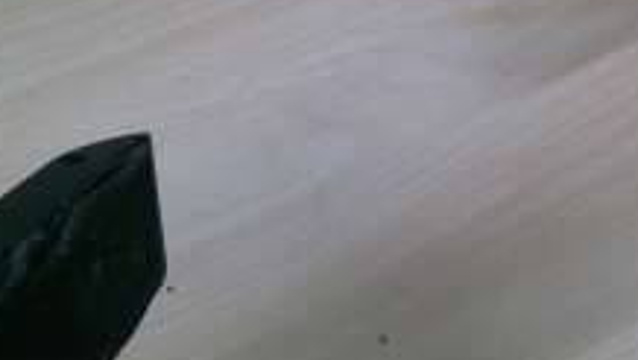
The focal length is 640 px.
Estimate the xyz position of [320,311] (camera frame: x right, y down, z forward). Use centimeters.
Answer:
(0.1, 3.4, 17.1)

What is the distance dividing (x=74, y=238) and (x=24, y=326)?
0.036 ft

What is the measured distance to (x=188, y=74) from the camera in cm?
19.5

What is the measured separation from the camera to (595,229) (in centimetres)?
16.8

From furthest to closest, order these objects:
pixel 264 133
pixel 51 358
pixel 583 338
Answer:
pixel 264 133 > pixel 583 338 > pixel 51 358

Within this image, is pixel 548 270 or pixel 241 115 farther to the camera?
pixel 241 115

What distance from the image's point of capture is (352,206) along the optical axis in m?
0.178

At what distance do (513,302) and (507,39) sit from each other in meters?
0.079

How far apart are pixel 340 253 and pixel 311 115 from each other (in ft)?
0.136

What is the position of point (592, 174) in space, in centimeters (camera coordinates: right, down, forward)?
(7.8, -0.1, 17.3)

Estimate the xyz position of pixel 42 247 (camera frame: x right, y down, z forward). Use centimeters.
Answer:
(-2.8, 0.7, 7.2)

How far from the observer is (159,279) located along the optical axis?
99mm

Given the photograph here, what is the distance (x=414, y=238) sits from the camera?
174 mm

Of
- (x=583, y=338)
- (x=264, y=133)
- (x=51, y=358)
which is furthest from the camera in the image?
(x=264, y=133)

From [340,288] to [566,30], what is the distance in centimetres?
10.4

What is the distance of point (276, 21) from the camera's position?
0.198 m

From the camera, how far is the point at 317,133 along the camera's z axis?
0.609 feet

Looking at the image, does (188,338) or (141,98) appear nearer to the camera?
(188,338)

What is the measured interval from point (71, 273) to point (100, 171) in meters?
0.013

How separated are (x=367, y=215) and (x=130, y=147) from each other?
0.317 feet

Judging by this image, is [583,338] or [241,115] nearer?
[583,338]

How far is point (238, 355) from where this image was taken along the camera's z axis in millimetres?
170

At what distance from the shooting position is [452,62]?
188 mm
